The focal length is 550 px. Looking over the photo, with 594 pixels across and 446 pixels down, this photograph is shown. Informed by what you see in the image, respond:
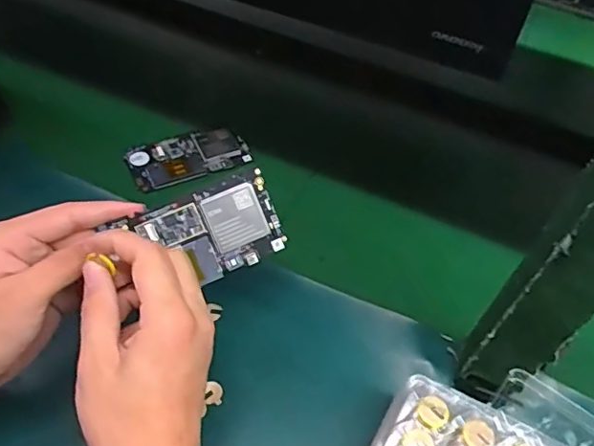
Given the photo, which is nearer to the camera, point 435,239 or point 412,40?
point 435,239

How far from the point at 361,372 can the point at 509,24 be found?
0.401m

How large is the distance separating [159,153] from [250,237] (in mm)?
226

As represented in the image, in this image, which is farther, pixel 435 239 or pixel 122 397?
pixel 435 239

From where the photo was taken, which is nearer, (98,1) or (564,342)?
(564,342)

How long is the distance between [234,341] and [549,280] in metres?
0.249

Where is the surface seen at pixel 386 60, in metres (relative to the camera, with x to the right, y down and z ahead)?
(0.105, -0.188, 0.652)

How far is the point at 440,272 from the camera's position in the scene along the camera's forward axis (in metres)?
0.492

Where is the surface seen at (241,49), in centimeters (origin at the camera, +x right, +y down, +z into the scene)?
(-7.3, -22.6, 73.5)

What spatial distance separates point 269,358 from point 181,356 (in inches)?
6.09

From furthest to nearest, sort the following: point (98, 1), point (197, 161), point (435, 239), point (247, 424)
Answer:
point (98, 1) > point (197, 161) > point (435, 239) > point (247, 424)

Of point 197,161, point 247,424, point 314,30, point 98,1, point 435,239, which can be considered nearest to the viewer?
point 247,424

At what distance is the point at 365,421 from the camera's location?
1.342ft

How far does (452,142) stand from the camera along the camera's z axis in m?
0.601

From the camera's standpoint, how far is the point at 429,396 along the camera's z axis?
0.359 meters

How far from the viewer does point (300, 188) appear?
56.8 cm

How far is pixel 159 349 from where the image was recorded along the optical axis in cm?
29.6

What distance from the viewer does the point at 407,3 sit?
588 mm

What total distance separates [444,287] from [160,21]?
53.3 centimetres

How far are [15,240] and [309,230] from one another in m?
0.261

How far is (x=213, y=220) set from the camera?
1.314 feet

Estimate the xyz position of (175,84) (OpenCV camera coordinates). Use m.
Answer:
(-0.174, -0.197, 0.802)

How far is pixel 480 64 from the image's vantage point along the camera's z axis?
62.2 cm
